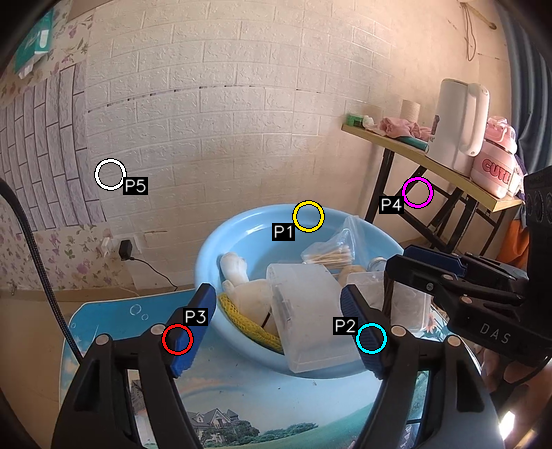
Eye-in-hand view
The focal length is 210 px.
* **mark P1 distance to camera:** 32.4 cm
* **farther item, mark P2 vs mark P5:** mark P5
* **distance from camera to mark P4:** 101.5 cm
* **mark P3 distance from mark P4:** 129.7 cm
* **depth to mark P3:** 6.6 cm
